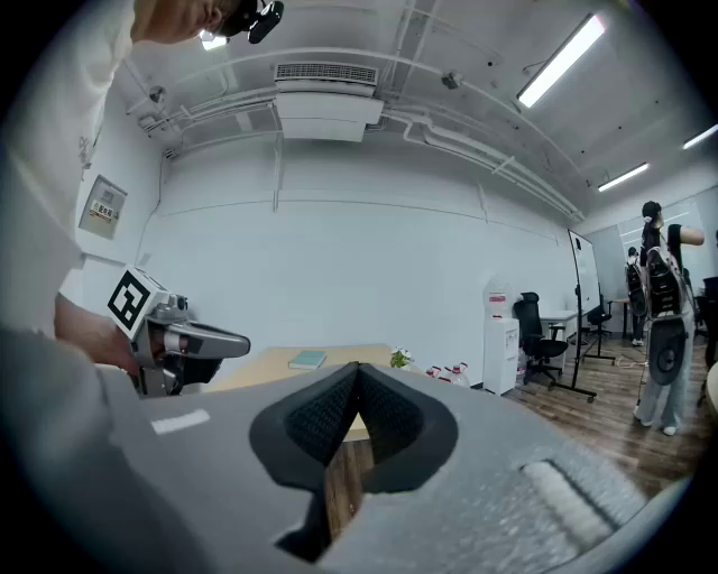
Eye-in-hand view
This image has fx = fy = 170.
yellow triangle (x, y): Not in the image.
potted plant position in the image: <399, 359>
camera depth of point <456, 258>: 1.7 metres.
